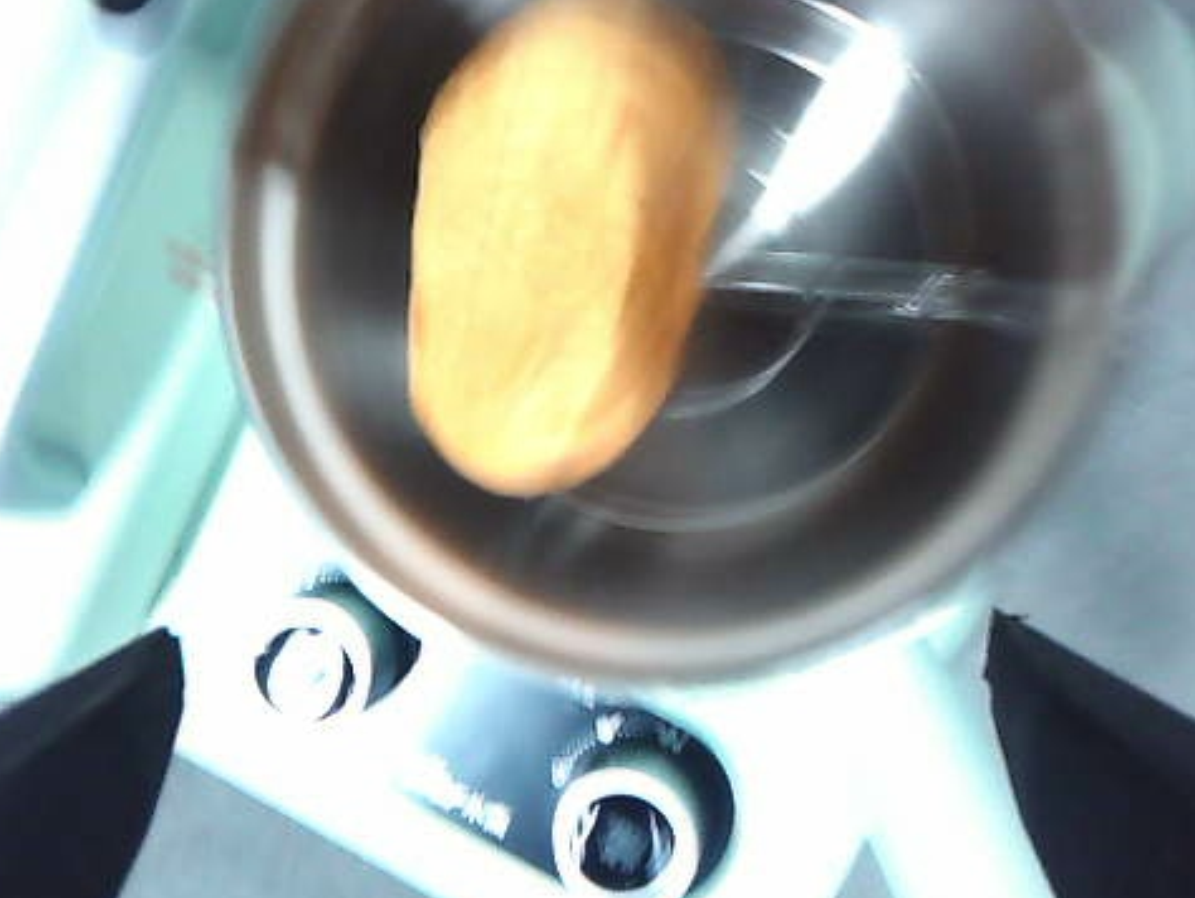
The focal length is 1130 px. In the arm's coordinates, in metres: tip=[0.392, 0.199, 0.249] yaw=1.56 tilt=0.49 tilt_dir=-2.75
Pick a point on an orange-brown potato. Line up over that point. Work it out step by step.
Orange-brown potato: at (565, 238)
Spot straight below the gripper: (676, 594)
Error right in the image ≈ -0.019 m
Error up in the image ≈ 0.061 m
Image right, in the arm's axes = (cos(yaw), sin(yaw)) = (cos(1.56), sin(1.56)) = (0.011, 1.000)
Image up, in the arm's axes = (-sin(yaw), cos(yaw)) = (-1.000, 0.011)
Move = error right × image right + error up × image up = -0.019 × (0.011, 1.000) + 0.061 × (-1.000, 0.011) = (-0.061, -0.018) m
Target = tip + move = (0.392, 0.199) + (-0.061, -0.018) = (0.331, 0.181) m
Distance to move = √((-0.061)² + (-0.018)²) = 0.064 m
Lined up already (within 0.02 m)? 0.064 ≥ 0.02, so no
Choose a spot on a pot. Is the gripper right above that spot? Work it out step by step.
Pot: at (1019, 419)
Spot straight below the gripper: (676, 594)
Error right in the image ≈ 0.056 m
Error up in the image ≈ 0.031 m
Image right, in the arm's axes = (cos(yaw), sin(yaw)) = (cos(1.56), sin(1.56)) = (0.011, 1.000)
Image up, in the arm's axes = (-sin(yaw), cos(yaw)) = (-1.000, 0.011)
Move = error right × image right + error up × image up = 0.056 × (0.011, 1.000) + 0.031 × (-1.000, 0.011) = (-0.030, 0.056) m
Target = tip + move = (0.392, 0.199) + (-0.030, 0.056) = (0.362, 0.255) m
Distance to move = √((-0.030)² + 0.056²) = 0.064 m
Lined up (within 0.02 m)? 0.064 ≥ 0.02, so no
